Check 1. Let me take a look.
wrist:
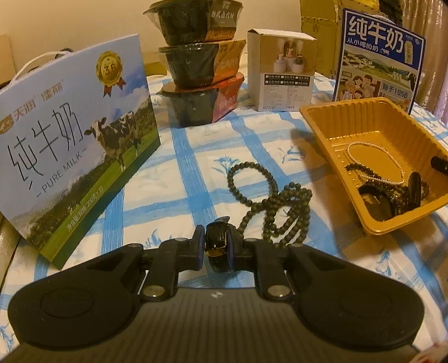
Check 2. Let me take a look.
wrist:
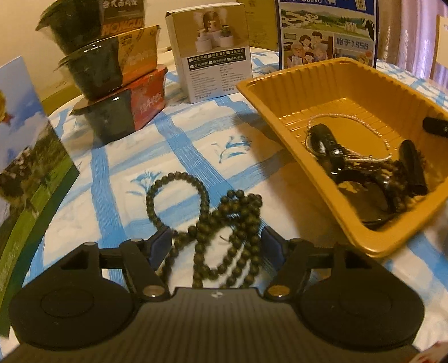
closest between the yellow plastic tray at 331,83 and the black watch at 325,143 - the black watch
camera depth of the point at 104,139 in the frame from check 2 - 312 millimetres
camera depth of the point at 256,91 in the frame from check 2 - 276 millimetres
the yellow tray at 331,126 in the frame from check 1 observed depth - 351 millimetres
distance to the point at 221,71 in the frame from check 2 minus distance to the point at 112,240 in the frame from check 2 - 176 millimetres
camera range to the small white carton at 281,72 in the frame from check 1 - 403 millimetres
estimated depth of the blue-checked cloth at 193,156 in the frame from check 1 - 335 millimetres
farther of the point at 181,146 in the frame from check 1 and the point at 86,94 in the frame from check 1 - the point at 181,146 in the frame from check 1
